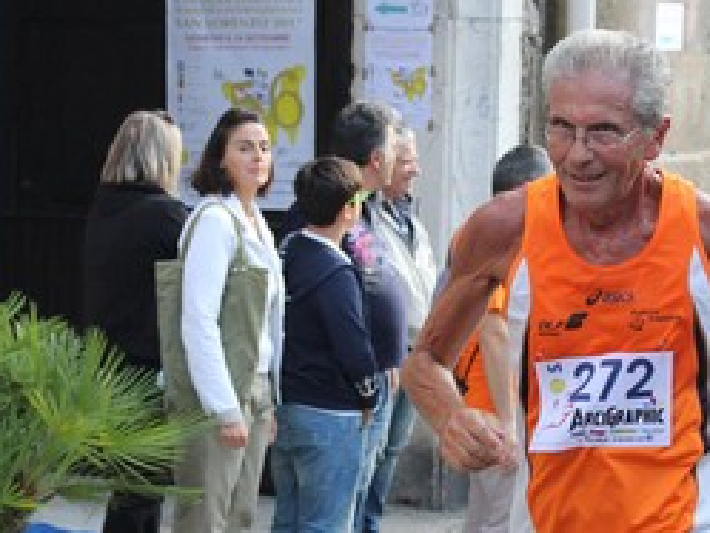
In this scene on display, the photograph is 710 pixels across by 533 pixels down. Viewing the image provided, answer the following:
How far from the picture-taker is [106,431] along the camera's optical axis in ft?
26.8

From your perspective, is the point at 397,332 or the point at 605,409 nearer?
the point at 605,409

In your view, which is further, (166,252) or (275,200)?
(275,200)

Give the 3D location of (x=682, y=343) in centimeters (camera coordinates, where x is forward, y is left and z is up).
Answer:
(539, -62, -14)

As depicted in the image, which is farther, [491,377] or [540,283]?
[491,377]

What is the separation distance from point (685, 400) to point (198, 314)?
318 cm

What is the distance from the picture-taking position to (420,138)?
41.0 feet

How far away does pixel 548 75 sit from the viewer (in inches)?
213

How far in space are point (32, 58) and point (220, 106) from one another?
133 centimetres

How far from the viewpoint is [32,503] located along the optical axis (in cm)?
820

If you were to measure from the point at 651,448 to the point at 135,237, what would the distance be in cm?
396

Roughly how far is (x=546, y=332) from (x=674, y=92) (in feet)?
28.2

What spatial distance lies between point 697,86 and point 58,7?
10.4 feet

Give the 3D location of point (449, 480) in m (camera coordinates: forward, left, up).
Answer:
(12.38, -0.41, -0.93)

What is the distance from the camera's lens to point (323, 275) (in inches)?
352

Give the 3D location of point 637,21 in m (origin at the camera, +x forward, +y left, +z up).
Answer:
(13.54, -1.33, 1.16)

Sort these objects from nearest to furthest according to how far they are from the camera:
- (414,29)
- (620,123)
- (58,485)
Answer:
(620,123) → (58,485) → (414,29)

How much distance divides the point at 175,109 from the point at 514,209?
7330mm

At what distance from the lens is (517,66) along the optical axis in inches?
499

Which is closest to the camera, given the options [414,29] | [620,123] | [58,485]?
[620,123]

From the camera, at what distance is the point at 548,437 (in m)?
5.42

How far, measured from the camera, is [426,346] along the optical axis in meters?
5.76

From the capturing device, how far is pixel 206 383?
837cm
